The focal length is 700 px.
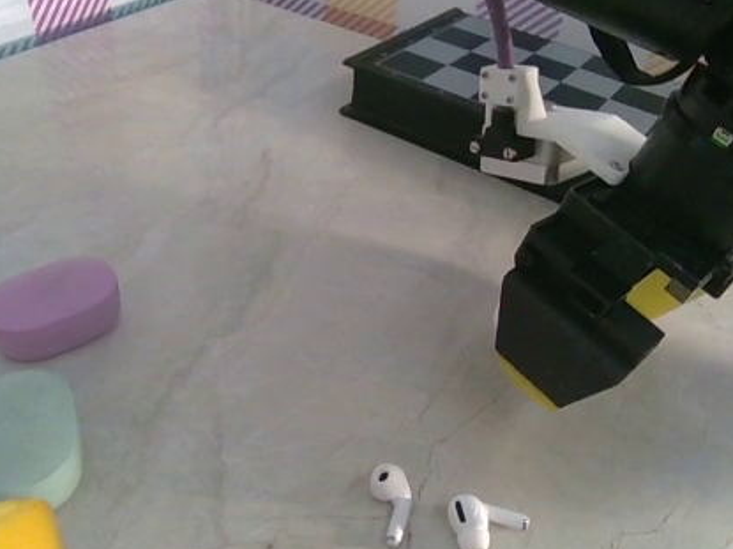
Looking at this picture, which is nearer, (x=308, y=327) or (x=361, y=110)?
(x=308, y=327)

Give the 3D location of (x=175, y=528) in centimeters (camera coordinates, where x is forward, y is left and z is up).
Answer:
(26.8, 7.3, -9.7)

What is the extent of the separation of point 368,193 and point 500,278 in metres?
0.111

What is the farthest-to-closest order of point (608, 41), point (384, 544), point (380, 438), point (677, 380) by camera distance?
point (677, 380) > point (380, 438) > point (384, 544) > point (608, 41)

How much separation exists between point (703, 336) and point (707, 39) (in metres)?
0.214

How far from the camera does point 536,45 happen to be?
58.6 cm

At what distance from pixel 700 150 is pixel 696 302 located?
0.189m

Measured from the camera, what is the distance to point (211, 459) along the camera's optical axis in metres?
0.293

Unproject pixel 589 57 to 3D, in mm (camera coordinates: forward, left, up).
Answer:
(575, -188, 184)

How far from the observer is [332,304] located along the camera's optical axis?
37.4 cm

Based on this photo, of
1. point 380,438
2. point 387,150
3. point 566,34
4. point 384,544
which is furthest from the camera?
point 566,34

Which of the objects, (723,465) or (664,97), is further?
(664,97)

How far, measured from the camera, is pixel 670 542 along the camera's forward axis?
10.93 inches

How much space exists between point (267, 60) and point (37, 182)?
244 millimetres

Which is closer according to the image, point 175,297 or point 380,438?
point 380,438

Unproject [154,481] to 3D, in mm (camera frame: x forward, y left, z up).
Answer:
(283, 85, -83)

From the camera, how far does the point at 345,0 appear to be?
76.1cm

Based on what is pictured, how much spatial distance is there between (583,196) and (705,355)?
6.48 inches

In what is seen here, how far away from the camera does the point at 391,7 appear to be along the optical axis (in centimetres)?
73.7

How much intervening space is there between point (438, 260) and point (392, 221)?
4.4 centimetres

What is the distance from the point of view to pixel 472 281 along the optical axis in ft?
1.309

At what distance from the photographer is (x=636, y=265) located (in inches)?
9.75

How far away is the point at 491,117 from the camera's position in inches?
12.13
